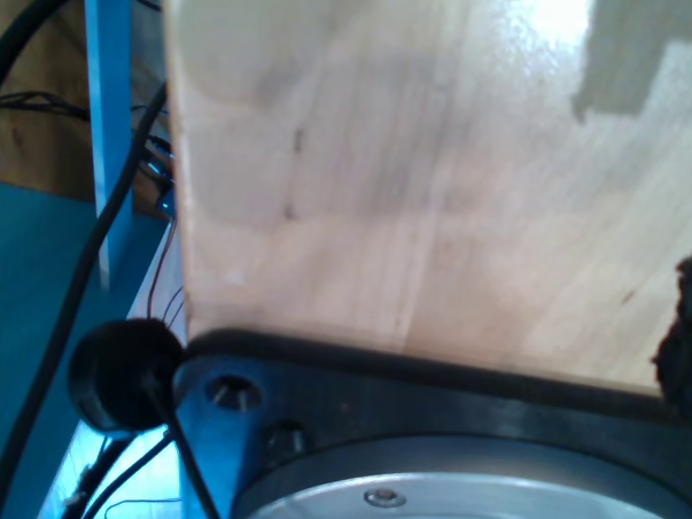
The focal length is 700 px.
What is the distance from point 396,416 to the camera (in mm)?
137

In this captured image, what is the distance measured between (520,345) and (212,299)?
57 mm

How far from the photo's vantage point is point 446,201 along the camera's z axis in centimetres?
10.9

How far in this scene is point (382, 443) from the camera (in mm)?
140

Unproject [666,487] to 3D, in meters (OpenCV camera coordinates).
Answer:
(0.065, 0.047, 0.145)

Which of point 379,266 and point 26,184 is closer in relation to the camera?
point 379,266

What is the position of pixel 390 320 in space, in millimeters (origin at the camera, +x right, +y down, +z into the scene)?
(8, 11, 127)

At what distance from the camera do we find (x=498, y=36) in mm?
91

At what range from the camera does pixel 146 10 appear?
2.794 feet

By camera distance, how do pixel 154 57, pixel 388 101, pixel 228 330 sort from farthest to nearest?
pixel 154 57 > pixel 228 330 > pixel 388 101

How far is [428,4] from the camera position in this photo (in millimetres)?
89

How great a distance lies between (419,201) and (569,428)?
0.057 metres

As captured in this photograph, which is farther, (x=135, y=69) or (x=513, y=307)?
(x=135, y=69)

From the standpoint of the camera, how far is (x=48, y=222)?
107.4 cm

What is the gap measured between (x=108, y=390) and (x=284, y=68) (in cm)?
7.8

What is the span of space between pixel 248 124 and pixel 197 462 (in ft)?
0.278

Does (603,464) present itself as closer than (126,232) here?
Yes

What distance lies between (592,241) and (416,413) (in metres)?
0.048

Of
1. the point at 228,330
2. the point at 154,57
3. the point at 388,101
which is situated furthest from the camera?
the point at 154,57

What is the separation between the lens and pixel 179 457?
0.464ft

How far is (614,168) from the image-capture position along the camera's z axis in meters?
0.102

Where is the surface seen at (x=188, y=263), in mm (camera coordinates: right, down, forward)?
(-28, 1, 123)

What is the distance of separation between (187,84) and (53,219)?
1.067 m
